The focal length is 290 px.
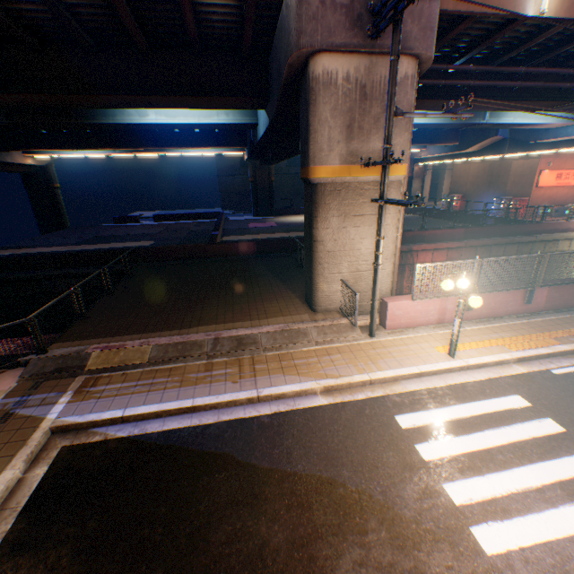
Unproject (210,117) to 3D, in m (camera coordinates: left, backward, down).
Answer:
(4.26, -15.96, -9.45)

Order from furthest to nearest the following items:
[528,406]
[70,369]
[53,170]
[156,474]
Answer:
[53,170] > [70,369] > [528,406] > [156,474]

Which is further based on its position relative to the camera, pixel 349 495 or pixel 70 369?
pixel 70 369

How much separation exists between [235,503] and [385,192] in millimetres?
7484

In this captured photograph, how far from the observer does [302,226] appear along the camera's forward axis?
30078 millimetres

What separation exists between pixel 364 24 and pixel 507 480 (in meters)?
10.7

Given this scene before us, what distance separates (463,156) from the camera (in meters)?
31.5

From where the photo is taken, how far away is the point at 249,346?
28.2ft

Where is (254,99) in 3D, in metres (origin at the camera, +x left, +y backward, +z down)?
(1.32, -11.53, -7.55)

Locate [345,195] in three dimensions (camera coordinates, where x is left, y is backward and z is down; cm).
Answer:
(-188, -918, -291)

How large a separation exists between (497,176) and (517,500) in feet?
128

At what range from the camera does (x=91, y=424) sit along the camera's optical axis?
623 centimetres

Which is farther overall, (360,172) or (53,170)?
(53,170)

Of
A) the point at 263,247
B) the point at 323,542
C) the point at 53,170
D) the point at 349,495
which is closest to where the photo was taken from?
the point at 323,542

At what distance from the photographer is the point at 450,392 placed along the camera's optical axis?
6.97 metres

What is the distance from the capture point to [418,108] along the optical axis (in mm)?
13906

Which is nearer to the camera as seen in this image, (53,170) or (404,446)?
(404,446)

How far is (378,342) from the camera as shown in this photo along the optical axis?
28.9 feet

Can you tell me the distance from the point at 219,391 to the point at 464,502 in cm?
513

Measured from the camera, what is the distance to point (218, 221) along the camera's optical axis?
28.1 meters

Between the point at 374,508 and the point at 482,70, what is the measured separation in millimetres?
16438

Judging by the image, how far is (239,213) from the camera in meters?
47.6

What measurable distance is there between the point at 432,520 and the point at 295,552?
84.2 inches
